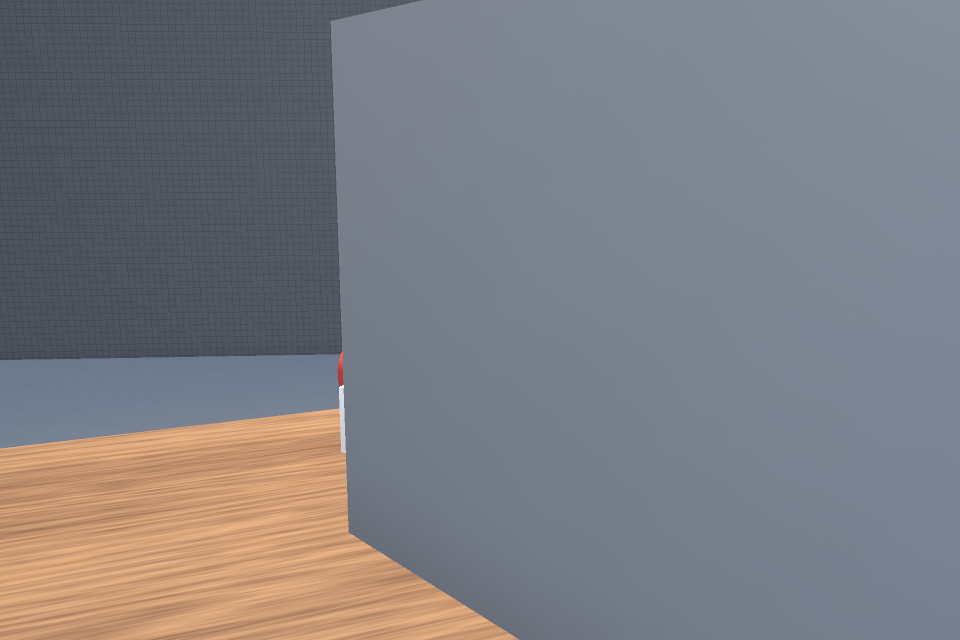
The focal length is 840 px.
Find the distance between the spot at (222,365) and the spot at (334,482). (in m)
3.144 m.
Find the distance between the spot at (473,232) and the spot at (756,439). (in m)
0.119 m.
Find the distance between the spot at (822,296) and the spot at (198,450). (in m)
0.386 m.
Is the spot at (334,482) or the spot at (473,232) the nearer one?
The spot at (473,232).
Given the spot at (756,439) and the spot at (222,365), return the one farther from the camera.
The spot at (222,365).
Is the spot at (428,316) or is the spot at (822,296) the farther one from the camera?
The spot at (428,316).
